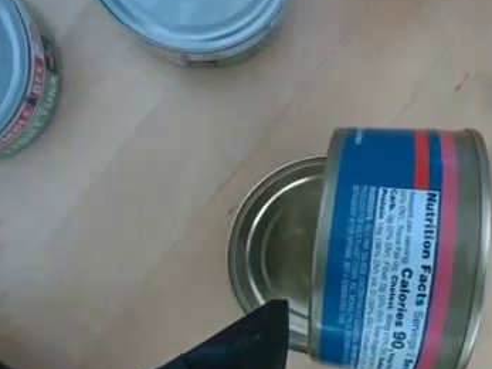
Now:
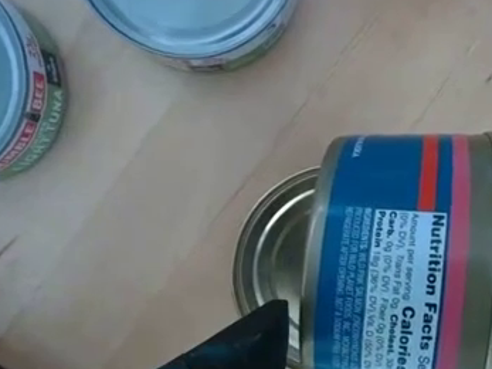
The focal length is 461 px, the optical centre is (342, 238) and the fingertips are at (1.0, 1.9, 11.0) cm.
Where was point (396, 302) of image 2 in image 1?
[396, 265]
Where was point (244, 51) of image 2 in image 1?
[240, 49]
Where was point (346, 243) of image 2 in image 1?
[354, 215]
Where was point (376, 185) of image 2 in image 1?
[378, 168]
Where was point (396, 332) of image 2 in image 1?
[395, 291]
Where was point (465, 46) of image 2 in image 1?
[439, 56]
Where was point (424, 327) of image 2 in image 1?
[420, 286]
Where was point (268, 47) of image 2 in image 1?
[261, 47]
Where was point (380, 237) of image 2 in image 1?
[383, 210]
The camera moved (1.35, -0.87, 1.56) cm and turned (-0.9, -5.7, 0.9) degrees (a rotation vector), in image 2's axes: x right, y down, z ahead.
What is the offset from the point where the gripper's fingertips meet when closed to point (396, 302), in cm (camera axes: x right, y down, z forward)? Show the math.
Same point in image 1: (396, 265)
Lens distortion: small
Without the rotation = (396, 265) rotated by (0.9, 5.7, -0.9) degrees = (444, 257)
Shift in x = 444 - 396 = 48 px
Pixels from centre = 444 - 342 = 102 px
Depth = (focal length * move right - pixels from centre * move ahead) / shift = (461 * 1.35 - 102 * 1.56) / 48 = (622.35 - 159.12) / 48 = 463.23 / 48 = 9.7 cm
Right of the camera = (x - centre x) * depth / focal length = (396 - 342) * 9.7 / 461 = 1.1 cm
Down from the camera = (y - centre y) * depth / focal length = (302 - 238) * 9.7 / 461 = 1.3 cm
From the fingertips = (right, down, depth) - fingertips = (1.1, 1.3, 9.7) - (1.0, 1.9, 11.0) = (0.1, -0.6, -1.3) cm
Between the fingers? yes
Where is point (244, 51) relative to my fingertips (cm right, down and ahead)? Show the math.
Same point in image 1: (240, 49)
Lens distortion: small
Without the rotation = (240, 49) rotated by (0.9, 5.7, -0.9) degrees = (284, 45)
Shift in x = 284 - 244 = 40 px
Pixels from centre = 284 - 342 = -58 px
Depth = (focal length * move right - pixels from centre * move ahead) / shift = (461 * 1.35 - (-58) * 1.56) / 40 = (622.35 - (-90.48)) / 40 = 712.83 / 40 = 17.8 cm
Right of the camera = (x - centre x) * depth / focal length = (244 - 342) * 17.8 / 461 = -3.8 cm
Down from the camera = (y - centre y) * depth / focal length = (51 - 238) * 17.8 / 461 = -7.2 cm
From the fingertips = (right, down, depth) - fingertips = (-3.8, -7.2, 17.8) - (1.0, 1.9, 11.0) = (-4.8, -9.1, 6.8) cm
Between the fingers? no
